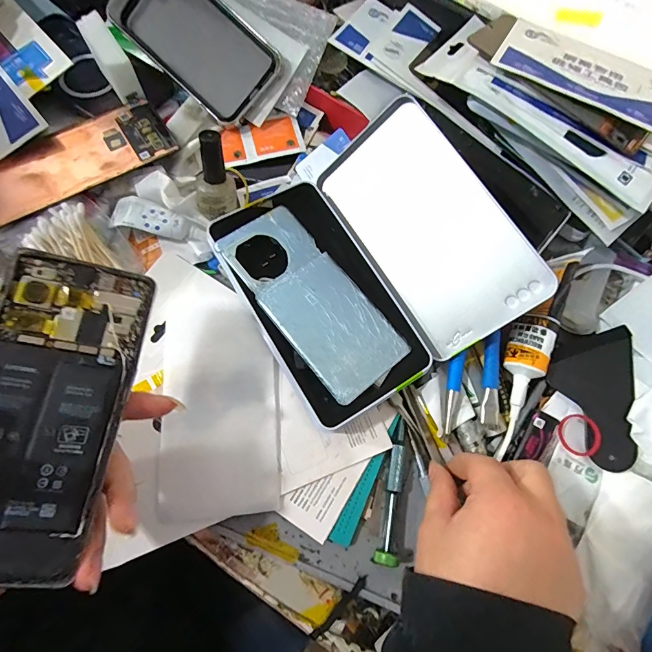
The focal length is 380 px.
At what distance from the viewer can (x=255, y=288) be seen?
0.949 ft

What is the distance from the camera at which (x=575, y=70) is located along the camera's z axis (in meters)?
0.297

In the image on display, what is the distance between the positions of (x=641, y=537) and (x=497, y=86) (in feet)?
1.130

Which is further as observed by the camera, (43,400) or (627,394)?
(627,394)

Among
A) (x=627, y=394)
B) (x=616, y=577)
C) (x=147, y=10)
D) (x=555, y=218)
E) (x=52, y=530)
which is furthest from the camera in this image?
(x=147, y=10)

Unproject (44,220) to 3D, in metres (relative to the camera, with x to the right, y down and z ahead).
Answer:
(-0.218, -0.082, 0.294)

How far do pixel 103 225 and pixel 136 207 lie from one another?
0.103ft

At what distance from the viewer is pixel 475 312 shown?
291 millimetres

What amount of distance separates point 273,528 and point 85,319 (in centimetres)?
19.0

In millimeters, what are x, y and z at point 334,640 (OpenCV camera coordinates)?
(6, 218, 263)

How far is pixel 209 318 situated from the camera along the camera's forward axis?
0.305 metres

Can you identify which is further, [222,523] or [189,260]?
[189,260]

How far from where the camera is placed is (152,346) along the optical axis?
30.0 centimetres

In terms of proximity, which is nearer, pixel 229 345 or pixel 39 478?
pixel 39 478

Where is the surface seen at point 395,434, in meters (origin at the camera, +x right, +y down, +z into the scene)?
(0.055, 0.085, 0.297)

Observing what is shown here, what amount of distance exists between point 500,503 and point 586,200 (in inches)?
9.88

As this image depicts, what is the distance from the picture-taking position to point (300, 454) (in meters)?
0.283

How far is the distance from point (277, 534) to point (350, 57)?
0.414 metres

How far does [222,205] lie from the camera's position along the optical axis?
32.2 cm

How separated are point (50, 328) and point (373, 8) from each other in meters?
0.401

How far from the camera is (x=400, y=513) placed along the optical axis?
28.6 cm

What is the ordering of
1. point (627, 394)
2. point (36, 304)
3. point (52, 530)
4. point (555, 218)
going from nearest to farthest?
point (52, 530) < point (36, 304) < point (627, 394) < point (555, 218)

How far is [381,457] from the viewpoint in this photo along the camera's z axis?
29.1 cm
